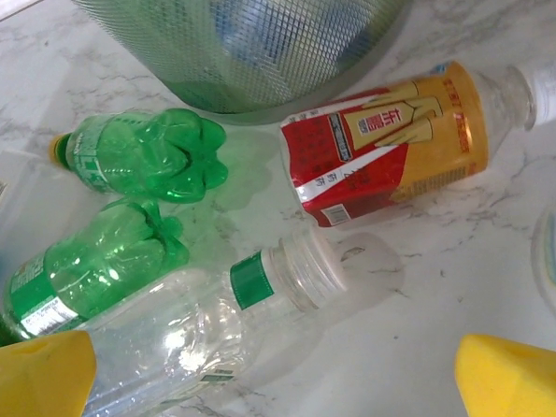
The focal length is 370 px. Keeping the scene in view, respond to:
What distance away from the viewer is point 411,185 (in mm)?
178

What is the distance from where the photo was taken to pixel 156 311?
18.1cm

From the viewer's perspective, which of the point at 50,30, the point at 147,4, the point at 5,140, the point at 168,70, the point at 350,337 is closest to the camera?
the point at 147,4

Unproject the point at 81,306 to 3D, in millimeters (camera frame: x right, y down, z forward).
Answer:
(-117, 58, 217)

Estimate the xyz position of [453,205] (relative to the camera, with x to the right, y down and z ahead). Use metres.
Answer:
(0.096, -0.002, 0.201)

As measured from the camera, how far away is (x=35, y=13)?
0.486 m

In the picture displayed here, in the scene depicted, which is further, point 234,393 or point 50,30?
point 50,30

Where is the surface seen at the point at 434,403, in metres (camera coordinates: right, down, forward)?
(0.074, 0.092, 0.173)

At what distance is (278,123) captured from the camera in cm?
26.7

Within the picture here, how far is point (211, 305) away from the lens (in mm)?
177

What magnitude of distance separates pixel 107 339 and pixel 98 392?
24mm

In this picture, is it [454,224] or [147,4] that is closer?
[147,4]

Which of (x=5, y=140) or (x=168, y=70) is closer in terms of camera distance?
(x=168, y=70)

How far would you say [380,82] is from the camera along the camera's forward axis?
24.6cm

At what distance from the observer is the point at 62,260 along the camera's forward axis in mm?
216

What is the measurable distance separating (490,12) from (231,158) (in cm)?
19.4

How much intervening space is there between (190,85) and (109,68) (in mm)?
187

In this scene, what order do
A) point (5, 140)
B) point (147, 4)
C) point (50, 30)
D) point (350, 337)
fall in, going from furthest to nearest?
point (50, 30) → point (5, 140) → point (350, 337) → point (147, 4)

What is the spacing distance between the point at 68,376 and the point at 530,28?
0.281 m

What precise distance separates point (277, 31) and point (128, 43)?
9.2cm

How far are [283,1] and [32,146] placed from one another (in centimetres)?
33.2

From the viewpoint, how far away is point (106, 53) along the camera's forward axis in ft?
1.263

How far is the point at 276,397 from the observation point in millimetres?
201
